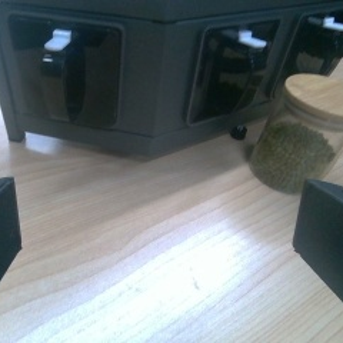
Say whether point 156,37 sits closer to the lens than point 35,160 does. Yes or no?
Yes.
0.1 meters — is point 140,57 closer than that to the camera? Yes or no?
No.
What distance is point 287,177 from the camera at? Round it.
Approximately 0.28 meters.
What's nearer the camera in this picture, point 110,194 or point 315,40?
Point 110,194.
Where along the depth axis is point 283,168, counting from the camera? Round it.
Approximately 0.28 meters.
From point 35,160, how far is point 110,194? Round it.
Approximately 0.08 meters.
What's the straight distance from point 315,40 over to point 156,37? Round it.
Approximately 0.17 meters.
